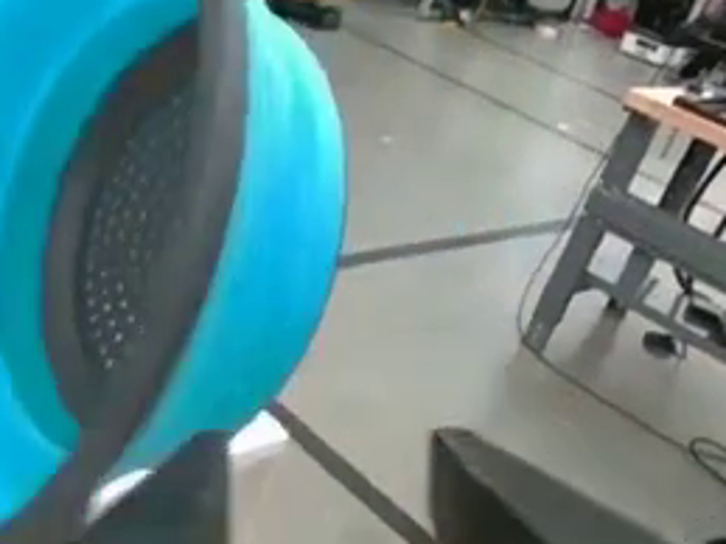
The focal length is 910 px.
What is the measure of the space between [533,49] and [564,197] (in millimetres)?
2454

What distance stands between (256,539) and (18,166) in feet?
5.222

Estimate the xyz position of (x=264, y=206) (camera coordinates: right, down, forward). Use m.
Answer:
(-0.021, -0.014, 0.193)

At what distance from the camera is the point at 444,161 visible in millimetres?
4355

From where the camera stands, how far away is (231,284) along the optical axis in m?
0.187

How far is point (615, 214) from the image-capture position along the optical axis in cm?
274.5

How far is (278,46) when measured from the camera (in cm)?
21.4

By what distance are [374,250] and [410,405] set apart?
2.937 feet

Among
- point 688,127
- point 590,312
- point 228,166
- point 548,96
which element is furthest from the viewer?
point 548,96

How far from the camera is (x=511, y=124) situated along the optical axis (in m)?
5.340

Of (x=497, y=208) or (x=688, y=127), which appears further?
(x=497, y=208)

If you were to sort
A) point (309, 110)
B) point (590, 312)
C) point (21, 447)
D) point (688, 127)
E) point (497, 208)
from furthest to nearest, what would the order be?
point (497, 208), point (590, 312), point (688, 127), point (21, 447), point (309, 110)

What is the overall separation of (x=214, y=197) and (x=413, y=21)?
6675 millimetres

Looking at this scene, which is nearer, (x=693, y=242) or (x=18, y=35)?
(x=18, y=35)

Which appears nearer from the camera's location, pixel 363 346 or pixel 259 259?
pixel 259 259

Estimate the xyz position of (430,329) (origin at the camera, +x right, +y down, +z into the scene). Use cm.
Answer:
(19.4, 17.9, 283.2)

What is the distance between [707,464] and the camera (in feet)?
8.750

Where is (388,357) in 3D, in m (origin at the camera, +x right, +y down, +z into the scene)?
(0.062, 0.246, 2.609)

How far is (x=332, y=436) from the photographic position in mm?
2181

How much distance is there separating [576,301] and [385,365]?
1.047 metres

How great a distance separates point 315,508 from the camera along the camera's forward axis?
193.4 centimetres

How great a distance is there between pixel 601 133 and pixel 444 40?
1.422 meters

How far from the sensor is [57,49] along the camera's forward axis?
297 mm
